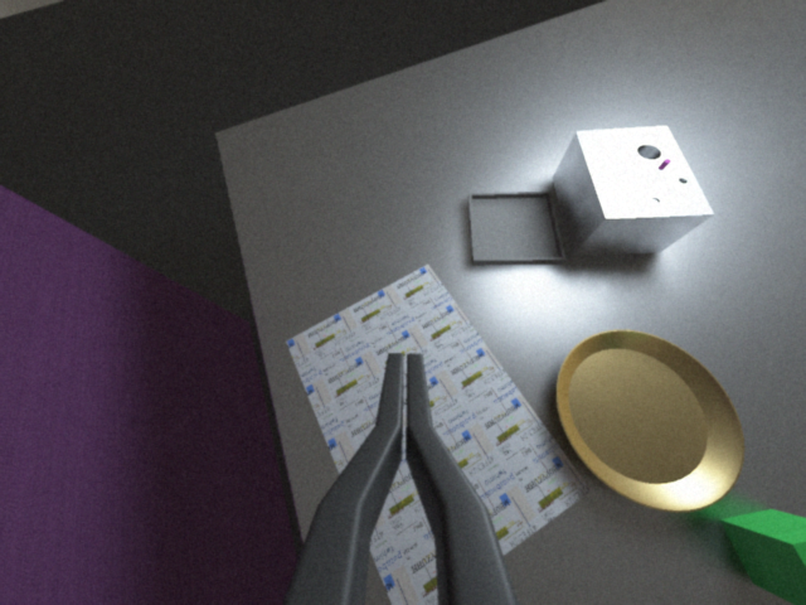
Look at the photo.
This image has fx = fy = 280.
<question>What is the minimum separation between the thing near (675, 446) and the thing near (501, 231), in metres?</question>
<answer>0.098</answer>
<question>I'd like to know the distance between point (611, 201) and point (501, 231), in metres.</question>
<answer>0.123</answer>
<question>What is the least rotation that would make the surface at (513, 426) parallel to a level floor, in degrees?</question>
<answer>0</answer>
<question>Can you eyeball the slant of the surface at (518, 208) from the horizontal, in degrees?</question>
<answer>0</answer>
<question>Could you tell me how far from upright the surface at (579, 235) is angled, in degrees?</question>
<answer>0</answer>
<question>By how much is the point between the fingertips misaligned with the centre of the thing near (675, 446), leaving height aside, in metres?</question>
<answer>0.225</answer>
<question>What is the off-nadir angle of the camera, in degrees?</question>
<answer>23</answer>
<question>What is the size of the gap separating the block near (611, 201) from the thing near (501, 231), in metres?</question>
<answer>0.014</answer>
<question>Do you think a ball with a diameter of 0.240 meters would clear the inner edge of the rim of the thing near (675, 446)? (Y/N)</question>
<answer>N</answer>
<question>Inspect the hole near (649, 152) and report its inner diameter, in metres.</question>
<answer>0.027</answer>
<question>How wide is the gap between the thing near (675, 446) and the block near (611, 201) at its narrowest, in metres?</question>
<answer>0.108</answer>
